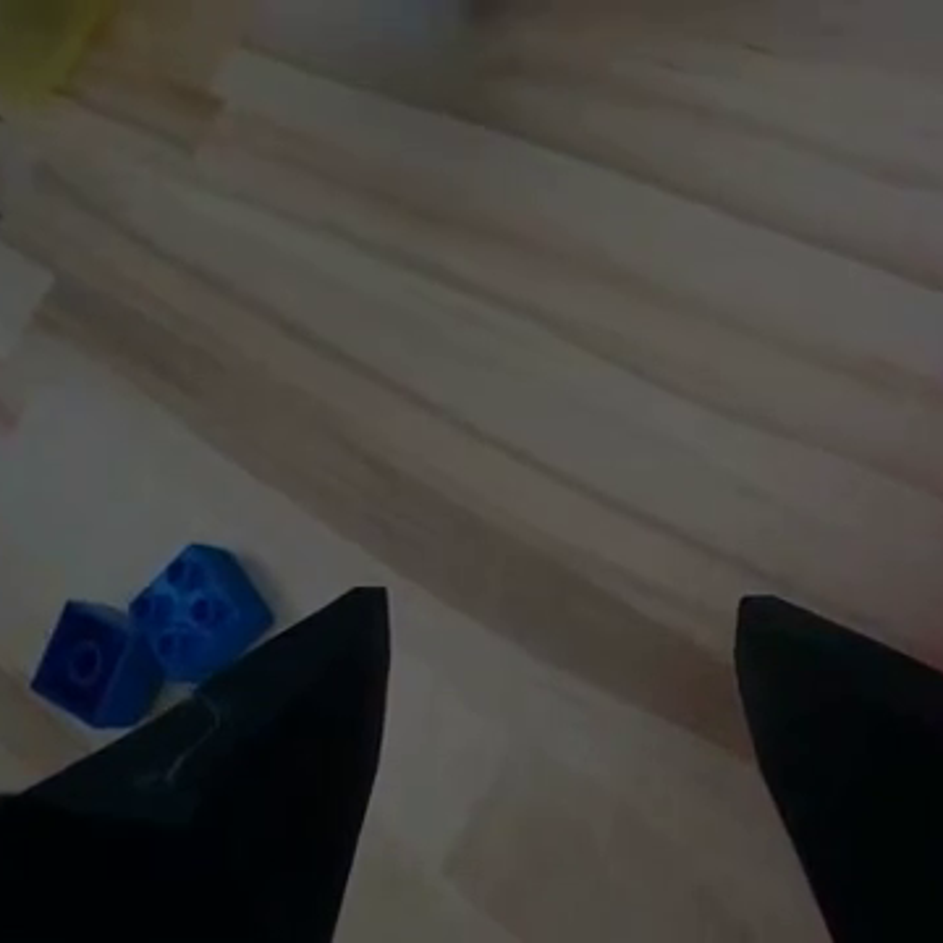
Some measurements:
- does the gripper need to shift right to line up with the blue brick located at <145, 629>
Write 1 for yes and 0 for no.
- 0
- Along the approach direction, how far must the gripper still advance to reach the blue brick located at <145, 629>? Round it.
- 14 centimetres
